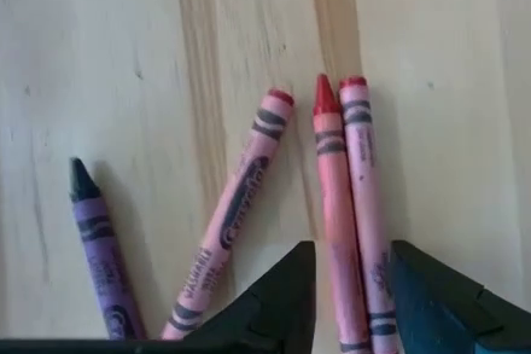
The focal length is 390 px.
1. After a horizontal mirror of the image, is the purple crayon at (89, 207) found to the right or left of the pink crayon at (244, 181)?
Right.
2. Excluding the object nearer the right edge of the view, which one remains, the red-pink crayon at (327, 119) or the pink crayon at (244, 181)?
The pink crayon.
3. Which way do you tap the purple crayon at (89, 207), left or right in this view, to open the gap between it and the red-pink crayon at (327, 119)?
Left.
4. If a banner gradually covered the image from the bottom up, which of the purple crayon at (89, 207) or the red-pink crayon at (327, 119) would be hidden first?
The purple crayon.
